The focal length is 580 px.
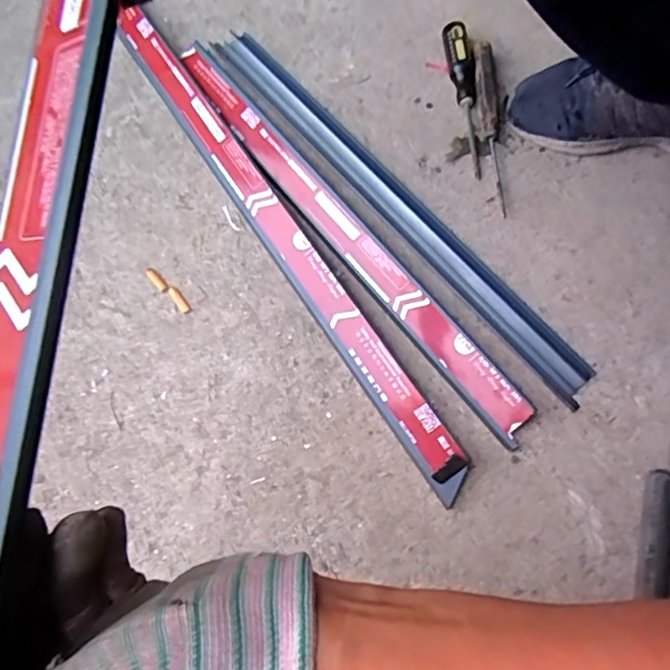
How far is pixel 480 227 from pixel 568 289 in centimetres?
11.6

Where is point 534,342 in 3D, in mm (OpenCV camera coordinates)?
(209, 8, 601)

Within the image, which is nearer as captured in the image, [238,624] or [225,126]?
[238,624]

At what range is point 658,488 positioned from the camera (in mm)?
506

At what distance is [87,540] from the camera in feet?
0.677

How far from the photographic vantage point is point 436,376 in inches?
23.55

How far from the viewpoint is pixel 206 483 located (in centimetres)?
57.4

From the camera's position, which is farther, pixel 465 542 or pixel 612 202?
pixel 612 202

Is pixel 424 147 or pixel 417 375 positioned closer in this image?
pixel 417 375

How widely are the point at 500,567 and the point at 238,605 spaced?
402mm

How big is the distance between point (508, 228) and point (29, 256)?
0.542 metres

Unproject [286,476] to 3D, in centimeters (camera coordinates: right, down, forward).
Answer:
(-4.8, 14.1, 57.3)

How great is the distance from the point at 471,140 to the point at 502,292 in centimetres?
19.3

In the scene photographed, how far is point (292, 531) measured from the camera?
1.826 ft

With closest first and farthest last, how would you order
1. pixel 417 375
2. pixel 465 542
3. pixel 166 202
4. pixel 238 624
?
pixel 238 624 → pixel 465 542 → pixel 417 375 → pixel 166 202

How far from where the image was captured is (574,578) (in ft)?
1.732

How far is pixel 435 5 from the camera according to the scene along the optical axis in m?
0.736

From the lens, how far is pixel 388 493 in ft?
1.843

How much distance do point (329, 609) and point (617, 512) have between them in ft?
1.408

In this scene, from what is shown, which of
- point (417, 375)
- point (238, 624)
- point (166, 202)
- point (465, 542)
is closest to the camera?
point (238, 624)

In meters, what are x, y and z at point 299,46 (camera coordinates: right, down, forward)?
(-0.046, -0.372, 0.741)

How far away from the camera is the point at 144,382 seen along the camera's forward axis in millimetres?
605

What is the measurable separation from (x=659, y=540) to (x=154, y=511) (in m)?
0.445
